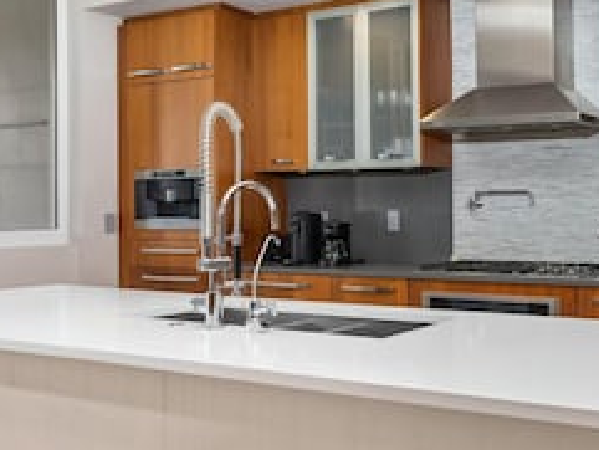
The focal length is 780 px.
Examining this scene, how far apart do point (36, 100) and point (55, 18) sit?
48 cm

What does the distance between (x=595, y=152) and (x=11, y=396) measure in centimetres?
268

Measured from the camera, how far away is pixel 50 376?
90.0 inches

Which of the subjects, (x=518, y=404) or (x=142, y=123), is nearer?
(x=518, y=404)

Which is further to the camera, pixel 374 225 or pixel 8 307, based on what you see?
pixel 374 225

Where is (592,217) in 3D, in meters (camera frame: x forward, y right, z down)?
(3.66, 1.45, -0.04)

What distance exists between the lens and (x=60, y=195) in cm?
484

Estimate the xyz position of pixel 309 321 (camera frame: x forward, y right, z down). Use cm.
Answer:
(224, 4, 27)

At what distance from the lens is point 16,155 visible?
475 centimetres

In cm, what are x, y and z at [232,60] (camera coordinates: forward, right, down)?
(458, -34, -92)

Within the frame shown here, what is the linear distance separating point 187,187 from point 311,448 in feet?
10.2

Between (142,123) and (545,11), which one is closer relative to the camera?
(545,11)

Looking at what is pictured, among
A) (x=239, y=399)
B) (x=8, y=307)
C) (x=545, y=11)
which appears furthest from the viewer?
(x=545, y=11)

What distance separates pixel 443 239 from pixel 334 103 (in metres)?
0.96

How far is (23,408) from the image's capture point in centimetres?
238

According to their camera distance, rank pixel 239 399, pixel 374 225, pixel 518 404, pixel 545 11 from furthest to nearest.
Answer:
1. pixel 374 225
2. pixel 545 11
3. pixel 239 399
4. pixel 518 404

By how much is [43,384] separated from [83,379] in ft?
0.52

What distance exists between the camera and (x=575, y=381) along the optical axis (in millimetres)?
1308

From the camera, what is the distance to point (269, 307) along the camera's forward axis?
2.39 m

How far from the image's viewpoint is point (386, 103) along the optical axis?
4.10 metres

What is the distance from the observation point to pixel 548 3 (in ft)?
11.5

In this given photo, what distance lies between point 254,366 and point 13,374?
1.07m

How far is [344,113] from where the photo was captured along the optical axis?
14.1 ft
